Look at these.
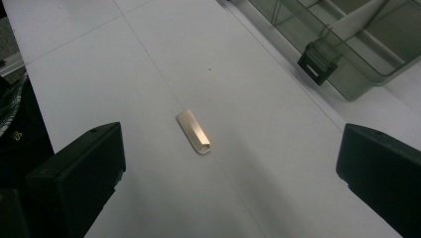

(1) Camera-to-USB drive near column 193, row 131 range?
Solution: The USB drive near column 193, row 131 sits about 172 millimeters away.
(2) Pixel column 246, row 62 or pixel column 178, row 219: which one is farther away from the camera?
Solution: Pixel column 246, row 62 sits farther back.
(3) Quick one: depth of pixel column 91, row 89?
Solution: About 194 millimeters from the camera.
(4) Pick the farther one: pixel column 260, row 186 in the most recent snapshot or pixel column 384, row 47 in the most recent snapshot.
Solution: Pixel column 384, row 47 in the most recent snapshot is the farther one.
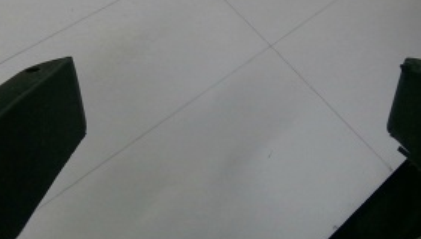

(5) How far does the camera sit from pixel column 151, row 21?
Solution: Its depth is about 218 millimeters.
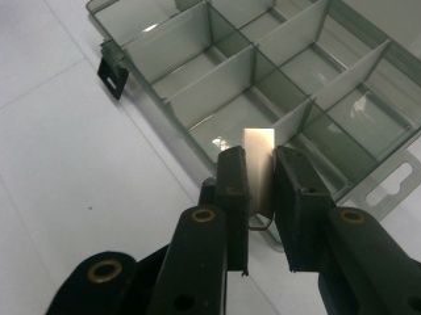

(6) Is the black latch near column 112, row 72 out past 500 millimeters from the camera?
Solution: no
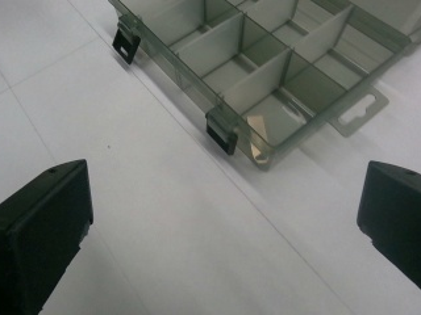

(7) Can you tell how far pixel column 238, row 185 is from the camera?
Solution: I'd estimate 198 millimeters.
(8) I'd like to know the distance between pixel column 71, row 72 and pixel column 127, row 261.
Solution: approx 171 millimeters
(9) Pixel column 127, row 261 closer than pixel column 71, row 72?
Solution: yes
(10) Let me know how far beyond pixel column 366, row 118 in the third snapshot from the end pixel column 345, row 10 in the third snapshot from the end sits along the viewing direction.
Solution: 30 millimeters.
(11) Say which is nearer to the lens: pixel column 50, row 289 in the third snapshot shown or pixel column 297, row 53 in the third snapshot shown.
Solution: Should be pixel column 50, row 289 in the third snapshot shown.
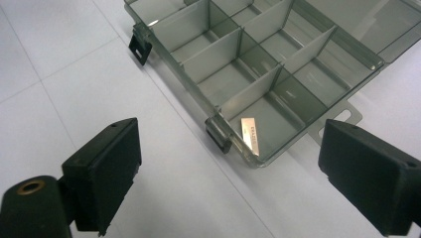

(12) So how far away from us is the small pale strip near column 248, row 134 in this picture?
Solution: 185 millimeters from the camera.
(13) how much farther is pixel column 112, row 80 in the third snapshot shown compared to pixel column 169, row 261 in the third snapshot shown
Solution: 147 millimeters, approximately.
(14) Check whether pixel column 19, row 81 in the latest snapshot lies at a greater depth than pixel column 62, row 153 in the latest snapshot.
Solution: yes
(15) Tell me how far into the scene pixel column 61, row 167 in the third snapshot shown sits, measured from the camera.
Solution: It's 199 millimeters away.
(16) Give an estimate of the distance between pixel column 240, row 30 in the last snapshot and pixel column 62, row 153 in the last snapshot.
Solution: About 189 millimeters, straight-line.
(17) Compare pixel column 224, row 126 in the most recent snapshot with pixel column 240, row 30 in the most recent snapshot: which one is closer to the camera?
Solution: Closer: pixel column 224, row 126 in the most recent snapshot
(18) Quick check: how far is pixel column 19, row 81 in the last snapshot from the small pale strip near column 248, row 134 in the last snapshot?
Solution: Around 237 millimeters.
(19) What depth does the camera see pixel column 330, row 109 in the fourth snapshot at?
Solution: Roughly 175 millimeters from the viewpoint.
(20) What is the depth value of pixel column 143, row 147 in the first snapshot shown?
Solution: Looks like 172 millimeters.
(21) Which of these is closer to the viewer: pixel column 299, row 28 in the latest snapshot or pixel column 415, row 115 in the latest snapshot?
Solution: Pixel column 415, row 115 in the latest snapshot, it seems.
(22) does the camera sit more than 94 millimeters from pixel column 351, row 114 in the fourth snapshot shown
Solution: yes
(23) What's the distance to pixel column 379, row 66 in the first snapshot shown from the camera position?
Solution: Depth: 178 millimeters.
